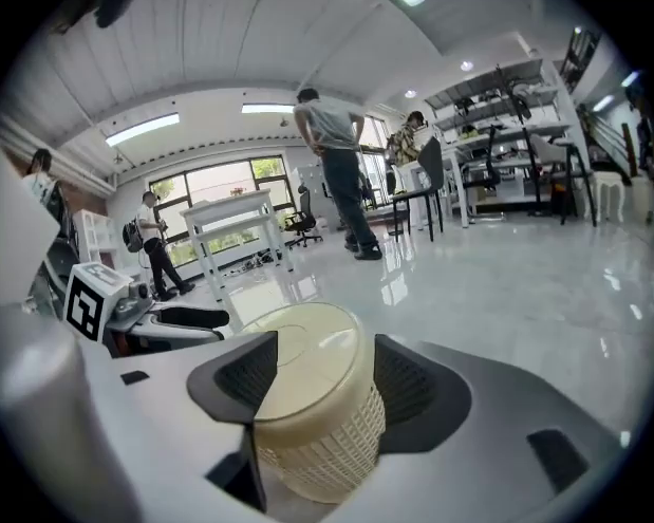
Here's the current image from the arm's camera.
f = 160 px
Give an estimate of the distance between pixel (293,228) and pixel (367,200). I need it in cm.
Roughly 352 centimetres.
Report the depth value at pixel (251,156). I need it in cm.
358 centimetres, roughly.
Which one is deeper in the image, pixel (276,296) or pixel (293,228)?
Pixel (293,228) is deeper.
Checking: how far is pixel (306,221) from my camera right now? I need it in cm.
Somewhere near 292 centimetres.
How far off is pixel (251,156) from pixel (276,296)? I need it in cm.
That's roughly 433 centimetres.
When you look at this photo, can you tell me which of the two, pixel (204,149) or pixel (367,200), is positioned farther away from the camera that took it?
The farther one is pixel (367,200).
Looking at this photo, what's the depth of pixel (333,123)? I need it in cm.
94 centimetres or so.
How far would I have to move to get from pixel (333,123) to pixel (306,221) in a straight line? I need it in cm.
Just about 205 centimetres.
